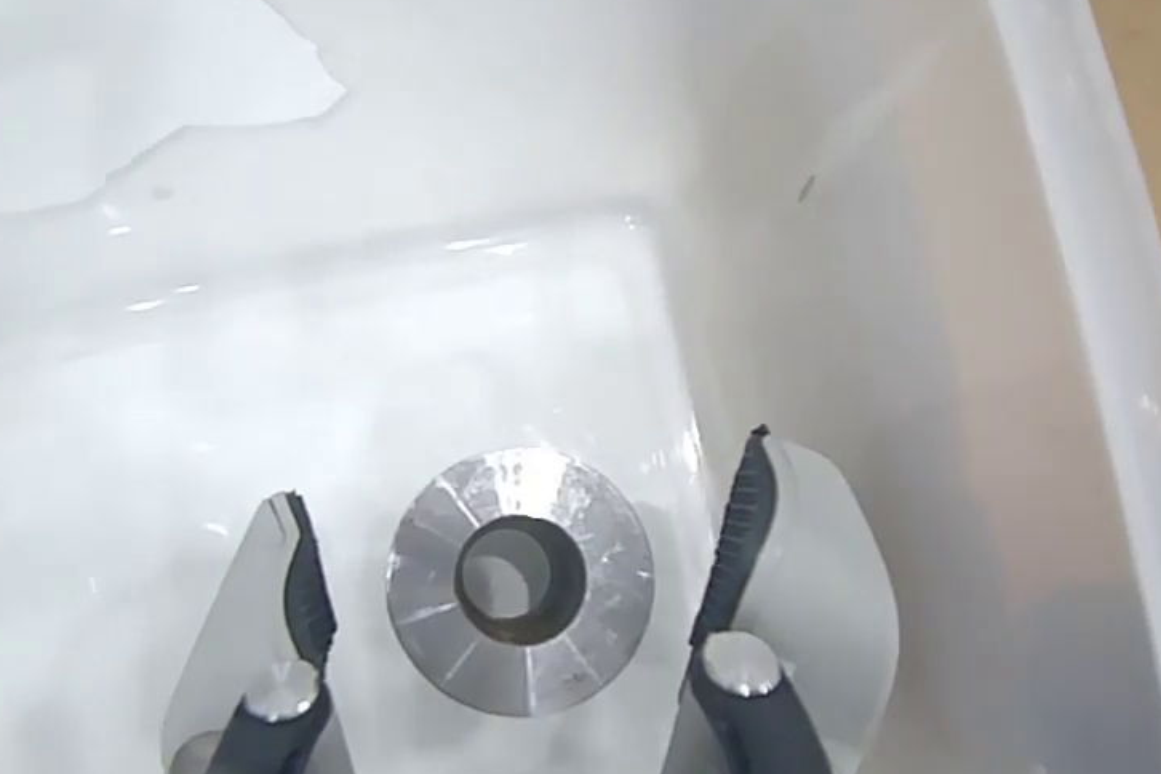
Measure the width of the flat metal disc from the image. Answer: ~4 cm
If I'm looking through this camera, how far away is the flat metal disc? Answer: ~11 cm
